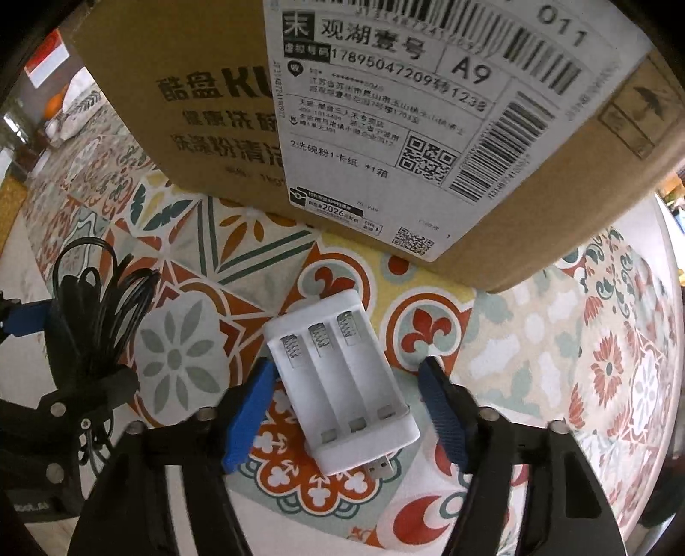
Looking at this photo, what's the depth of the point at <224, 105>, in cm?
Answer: Looks like 6.8 cm.
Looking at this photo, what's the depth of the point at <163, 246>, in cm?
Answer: Looks like 14.4 cm.
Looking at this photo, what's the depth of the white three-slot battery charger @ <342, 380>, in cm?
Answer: Looks like 11.3 cm.
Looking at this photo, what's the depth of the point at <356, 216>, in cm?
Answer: Looks like 11.2 cm.
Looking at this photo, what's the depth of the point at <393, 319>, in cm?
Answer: Looks like 12.9 cm.
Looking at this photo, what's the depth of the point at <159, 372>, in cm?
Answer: Looks like 12.1 cm.
